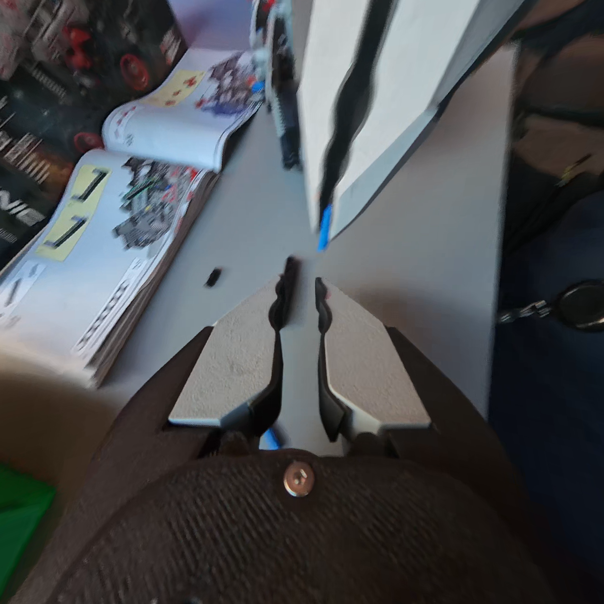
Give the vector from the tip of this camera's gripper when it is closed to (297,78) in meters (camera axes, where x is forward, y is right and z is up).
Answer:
(-0.040, -0.002, 0.084)

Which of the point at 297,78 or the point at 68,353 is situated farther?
the point at 68,353

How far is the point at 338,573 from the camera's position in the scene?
3.9 cm

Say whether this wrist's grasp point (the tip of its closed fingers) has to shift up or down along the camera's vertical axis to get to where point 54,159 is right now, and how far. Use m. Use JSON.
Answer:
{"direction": "up", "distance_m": 0.107}

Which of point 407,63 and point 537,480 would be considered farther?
point 537,480

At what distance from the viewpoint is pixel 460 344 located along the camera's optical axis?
0.161 meters

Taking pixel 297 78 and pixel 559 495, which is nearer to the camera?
pixel 297 78

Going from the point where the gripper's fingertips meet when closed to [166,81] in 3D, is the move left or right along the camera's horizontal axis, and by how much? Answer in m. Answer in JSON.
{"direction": "left", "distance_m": 0.159}

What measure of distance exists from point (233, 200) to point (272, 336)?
0.172 meters

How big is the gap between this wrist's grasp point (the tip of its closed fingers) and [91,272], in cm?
17.1

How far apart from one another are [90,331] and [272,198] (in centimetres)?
16.8

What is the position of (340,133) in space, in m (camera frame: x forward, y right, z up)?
(0.116, 0.018, 0.077)

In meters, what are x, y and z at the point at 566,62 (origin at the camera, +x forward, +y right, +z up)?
(0.304, 0.317, 0.288)

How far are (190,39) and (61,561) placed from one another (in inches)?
19.38

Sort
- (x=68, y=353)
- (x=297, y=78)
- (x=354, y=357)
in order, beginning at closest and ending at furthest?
1. (x=354, y=357)
2. (x=297, y=78)
3. (x=68, y=353)

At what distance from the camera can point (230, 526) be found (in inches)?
1.72

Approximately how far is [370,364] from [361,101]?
12.0 cm

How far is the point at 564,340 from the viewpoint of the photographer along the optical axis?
16.5 cm

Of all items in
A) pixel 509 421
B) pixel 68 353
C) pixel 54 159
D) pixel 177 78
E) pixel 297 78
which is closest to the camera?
pixel 297 78

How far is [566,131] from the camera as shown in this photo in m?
1.107

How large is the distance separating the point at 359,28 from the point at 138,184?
8.03 inches

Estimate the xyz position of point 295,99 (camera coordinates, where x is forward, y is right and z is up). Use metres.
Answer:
(0.175, -0.004, 0.140)

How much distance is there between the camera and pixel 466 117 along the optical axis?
23.7 cm

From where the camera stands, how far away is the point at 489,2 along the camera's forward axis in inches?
2.91

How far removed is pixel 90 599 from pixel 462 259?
0.220m

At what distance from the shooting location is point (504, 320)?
199mm

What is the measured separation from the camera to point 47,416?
166mm
